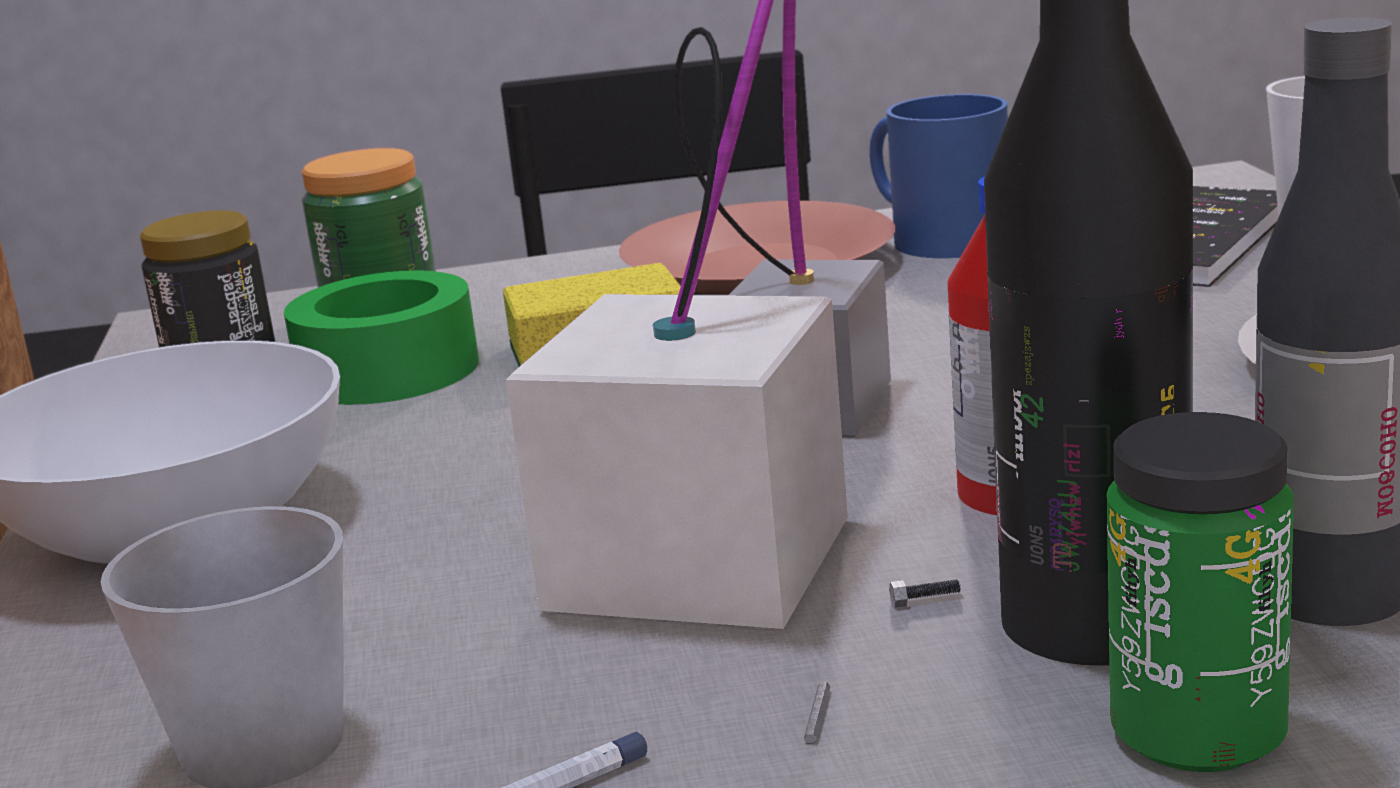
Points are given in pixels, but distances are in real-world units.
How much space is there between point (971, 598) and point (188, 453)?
44.5 centimetres

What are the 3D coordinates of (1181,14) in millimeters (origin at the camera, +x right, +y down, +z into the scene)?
(1229, -969, 4503)

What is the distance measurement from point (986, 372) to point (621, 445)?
7.06 inches

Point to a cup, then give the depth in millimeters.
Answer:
[244,656], 632 millimeters

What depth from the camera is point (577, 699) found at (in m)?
0.700

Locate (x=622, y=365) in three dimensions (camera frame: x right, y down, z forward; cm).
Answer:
(-3.2, -1.2, 73.0)

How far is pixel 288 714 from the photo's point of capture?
25.67 inches

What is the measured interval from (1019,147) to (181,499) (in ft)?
1.356

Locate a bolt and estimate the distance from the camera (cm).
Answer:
(920, 590), 74.5 cm

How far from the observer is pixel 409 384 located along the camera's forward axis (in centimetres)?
104.7

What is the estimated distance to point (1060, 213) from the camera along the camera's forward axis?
62.6cm

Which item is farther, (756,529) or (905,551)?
(905,551)

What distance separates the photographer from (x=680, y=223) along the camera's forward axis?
4.213ft

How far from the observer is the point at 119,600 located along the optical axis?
63.4 cm

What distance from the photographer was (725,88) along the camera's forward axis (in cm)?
244.7

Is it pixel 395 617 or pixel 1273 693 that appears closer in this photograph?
pixel 1273 693

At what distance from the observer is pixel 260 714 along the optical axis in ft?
2.119

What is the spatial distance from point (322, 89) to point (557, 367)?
382.3 centimetres

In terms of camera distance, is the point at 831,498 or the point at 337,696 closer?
the point at 337,696
